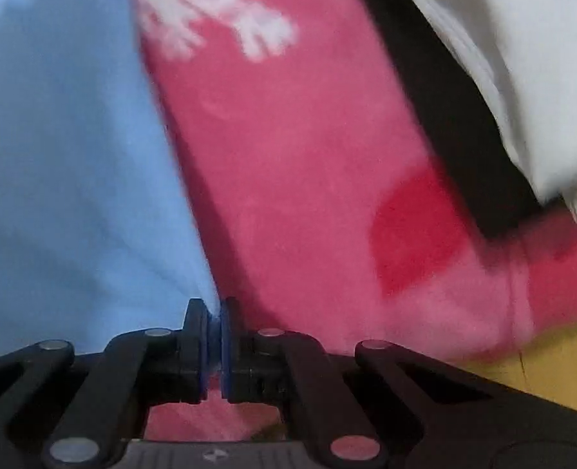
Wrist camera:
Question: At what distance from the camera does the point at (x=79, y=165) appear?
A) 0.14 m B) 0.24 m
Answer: B

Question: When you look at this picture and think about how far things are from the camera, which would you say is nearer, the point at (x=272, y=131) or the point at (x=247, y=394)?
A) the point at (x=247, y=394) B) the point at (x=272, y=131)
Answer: A

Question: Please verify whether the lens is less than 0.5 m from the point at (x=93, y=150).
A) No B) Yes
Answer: B

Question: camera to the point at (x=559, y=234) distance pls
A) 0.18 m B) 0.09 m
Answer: A

